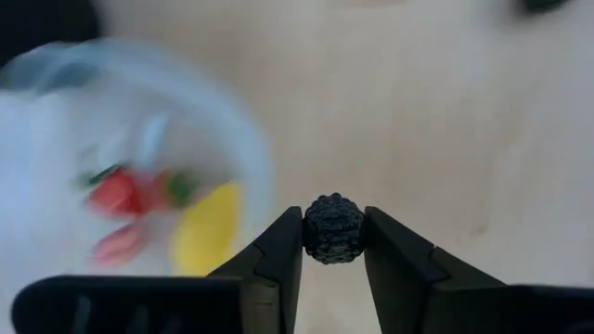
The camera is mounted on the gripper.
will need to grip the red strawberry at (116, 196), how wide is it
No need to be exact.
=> 32 millimeters.
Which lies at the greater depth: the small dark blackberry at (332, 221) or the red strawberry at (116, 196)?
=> The red strawberry.
